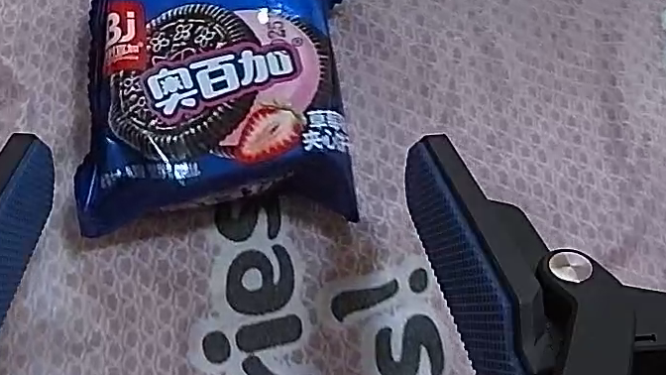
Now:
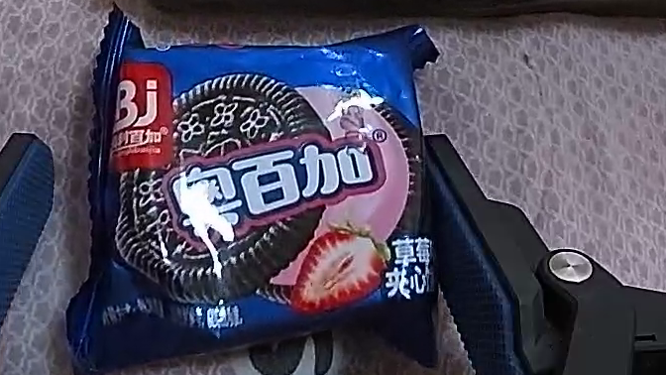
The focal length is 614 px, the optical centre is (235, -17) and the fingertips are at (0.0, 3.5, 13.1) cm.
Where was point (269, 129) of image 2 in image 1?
[216, 40]
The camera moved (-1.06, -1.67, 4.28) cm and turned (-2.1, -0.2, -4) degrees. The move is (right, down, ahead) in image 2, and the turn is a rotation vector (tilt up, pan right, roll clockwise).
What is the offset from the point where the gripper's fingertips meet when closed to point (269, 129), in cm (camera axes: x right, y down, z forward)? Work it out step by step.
Same point in image 1: (216, 40)
Lens distortion: small
Without the rotation = (216, 40) rotated by (2.1, 0.2, 4) degrees = (215, 16)
Parallax in y = 16 - 129 = -113 px
Pixels from centre = 16 - (-17) = 33 px
Depth = (focal length * move down - pixels from centre * move ahead) / parallax = (614 * (-1.67) - 33 * 4.28) / (-113) = (-1025.38 - 141.24) / (-113) = -1166.62 / (-113) = 10.3 cm
Right of the camera = (x - centre x) * depth / focal length = (269 - 235) * 10.3 / 614 = 0.6 cm
Down from the camera = (y - centre y) * depth / focal length = (129 - (-17)) * 10.3 / 614 = 2.4 cm
Offset = (right, down, depth) - fingertips = (0.6, 2.4, 10.3) - (0.0, 3.5, 13.1) = (0.6, -1.1, -2.8) cm
Between the fingers? maybe
